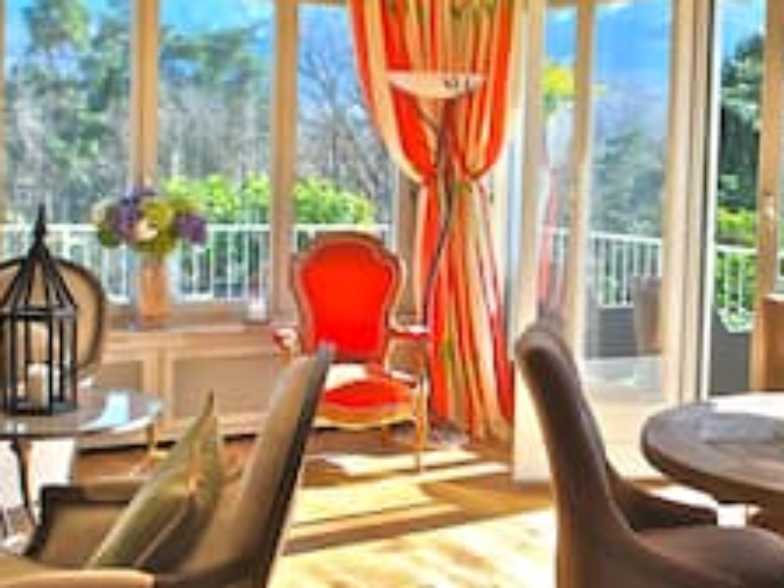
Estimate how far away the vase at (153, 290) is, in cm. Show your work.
Endpoints: (153, 255), (153, 327)
Actual size ≈ 31.8 cm
Size in the image = 327 - 255 = 72 px
Focal length ≈ 1340 px
Distance = focal length × actual size / size in the image = 1340 × 31.8 / 72 = 591.8 cm
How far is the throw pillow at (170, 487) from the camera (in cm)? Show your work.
Endpoints: (212, 395), (90, 566)
Actual size ≈ 40.9 cm
Size in the image = √((212 - 90)² + (566 - 395)²) = 210 px
Distance = focal length × actual size / size in the image = 1340 × 40.9 / 210 = 261.0 cm
